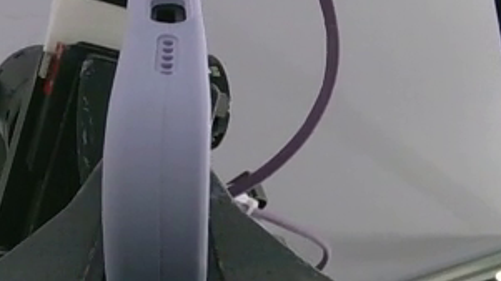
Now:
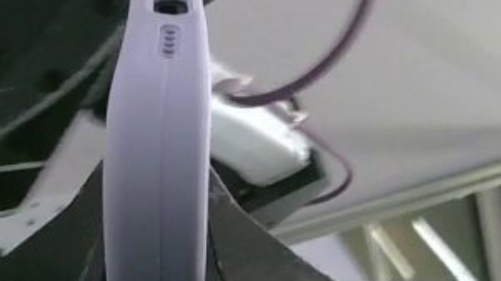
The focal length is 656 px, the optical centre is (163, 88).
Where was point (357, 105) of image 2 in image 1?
[311, 214]
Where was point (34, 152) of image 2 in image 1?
hidden
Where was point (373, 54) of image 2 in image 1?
[326, 164]
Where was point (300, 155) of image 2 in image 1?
hidden
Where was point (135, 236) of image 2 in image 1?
on the gripper
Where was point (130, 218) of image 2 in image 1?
on the gripper
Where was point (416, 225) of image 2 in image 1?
out of view
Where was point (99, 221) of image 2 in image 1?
on the gripper
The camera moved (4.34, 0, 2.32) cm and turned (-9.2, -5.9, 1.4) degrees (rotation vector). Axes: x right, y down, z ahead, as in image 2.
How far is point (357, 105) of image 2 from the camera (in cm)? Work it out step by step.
Match in image 1: (311, 214)
Lens distortion: small
Without the rotation = (311, 214) rotated by (9.2, 5.9, -1.4) degrees = (383, 105)
Disparity in x = 383 − 357 = 26 px
Pixels from centre = 383 − 163 = 220 px
Depth = (focal length × move right − pixels from centre × move ahead) / disparity = (656 × 4.34 − 220 × 2.32) / 26 = (2847.04 − 510.4) / 26 = 2336.64 / 26 = 89.9 cm
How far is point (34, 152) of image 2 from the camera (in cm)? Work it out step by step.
Match in image 1: hidden, so can't triangulate
Estimated depth ≈ 24.6 cm
